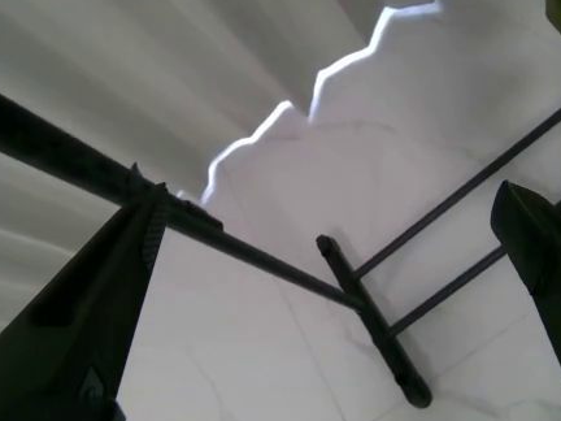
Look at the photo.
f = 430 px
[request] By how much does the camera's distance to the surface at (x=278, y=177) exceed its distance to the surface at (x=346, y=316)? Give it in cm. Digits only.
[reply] 26
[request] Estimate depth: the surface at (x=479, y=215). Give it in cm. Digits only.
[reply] 81
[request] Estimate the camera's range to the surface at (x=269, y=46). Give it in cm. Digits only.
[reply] 107
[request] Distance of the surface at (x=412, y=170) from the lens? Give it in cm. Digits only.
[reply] 93
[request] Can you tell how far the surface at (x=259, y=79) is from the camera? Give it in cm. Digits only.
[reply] 113
